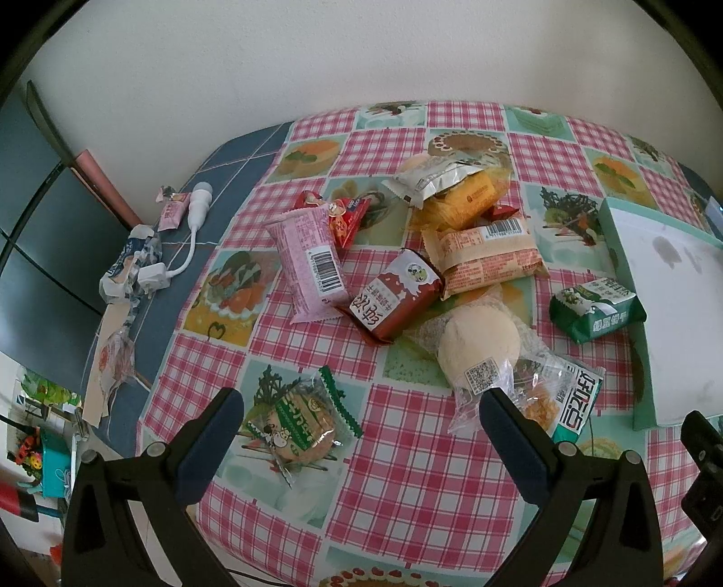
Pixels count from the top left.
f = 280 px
Q: How far is the orange-beige pack at (486, 260) from where the picture was taken? Use inches. Answer in JSON.
A: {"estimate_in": 8}
Q: How far does the pink pack at (311, 267) lie from the point of view of this shot? Use inches. Answer in JSON.
A: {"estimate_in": 9}
Q: Distance of the small pink packet at (172, 210) from the lens? Use inches. Answer in JSON.
A: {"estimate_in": 16}
Q: distance from camera to the dark green pack at (597, 309)? Use inches. Answer in JSON.
A: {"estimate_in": 6}
Q: Camera-to-point at (298, 344) range? Use inches. Answer in JSON.
A: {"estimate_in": 9}
Q: hey which is further back, the point at (233, 424) or the point at (348, 540)
Answer in JSON.
A: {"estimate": "point at (348, 540)"}
Q: From where this photo was taken, how far away is the brown pack at (392, 296)? Use inches. Answer in JSON.
A: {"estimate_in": 8}
